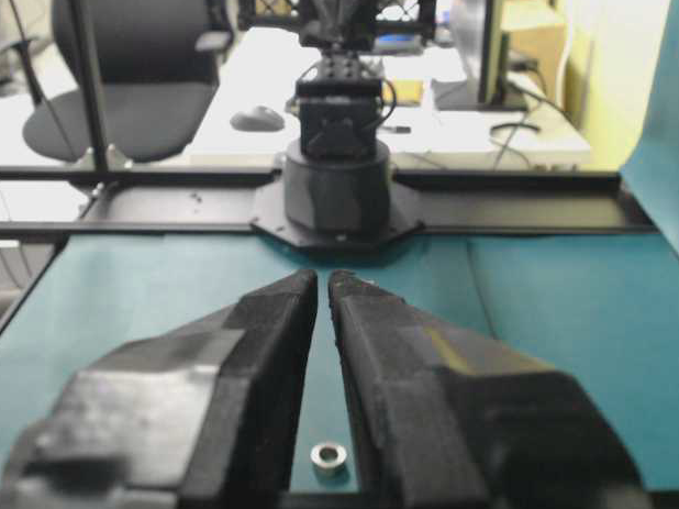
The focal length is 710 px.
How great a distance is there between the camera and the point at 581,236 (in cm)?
75.2

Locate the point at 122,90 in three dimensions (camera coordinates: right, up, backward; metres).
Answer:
(-0.575, 0.434, -1.898)

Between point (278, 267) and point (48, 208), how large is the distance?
1.920 ft

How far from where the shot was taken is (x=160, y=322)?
61.6cm

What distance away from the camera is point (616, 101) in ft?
6.111

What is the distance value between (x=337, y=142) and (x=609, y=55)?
150.3cm

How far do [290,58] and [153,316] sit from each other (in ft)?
2.876

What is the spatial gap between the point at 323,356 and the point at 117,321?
0.185 metres

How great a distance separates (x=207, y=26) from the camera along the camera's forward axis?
74.11 inches

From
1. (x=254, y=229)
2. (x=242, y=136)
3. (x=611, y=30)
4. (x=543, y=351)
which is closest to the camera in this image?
(x=543, y=351)

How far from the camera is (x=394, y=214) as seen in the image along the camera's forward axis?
0.748 meters

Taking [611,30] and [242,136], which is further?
[611,30]

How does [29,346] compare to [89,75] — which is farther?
[89,75]

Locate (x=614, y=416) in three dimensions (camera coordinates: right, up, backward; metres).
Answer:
(0.200, -0.118, -0.518)

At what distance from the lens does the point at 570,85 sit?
2.116 meters

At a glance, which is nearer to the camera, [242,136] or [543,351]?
[543,351]

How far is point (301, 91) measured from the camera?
0.604 m

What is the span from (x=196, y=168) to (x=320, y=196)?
0.256 meters

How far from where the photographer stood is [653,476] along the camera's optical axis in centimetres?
46.9

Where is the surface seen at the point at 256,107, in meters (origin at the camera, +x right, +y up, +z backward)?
(-0.125, 0.222, -1.077)

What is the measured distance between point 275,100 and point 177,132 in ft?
1.829

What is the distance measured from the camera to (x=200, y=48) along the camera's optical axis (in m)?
1.807

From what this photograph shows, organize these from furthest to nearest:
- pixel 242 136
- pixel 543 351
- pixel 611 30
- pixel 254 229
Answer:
pixel 611 30 > pixel 242 136 > pixel 254 229 > pixel 543 351
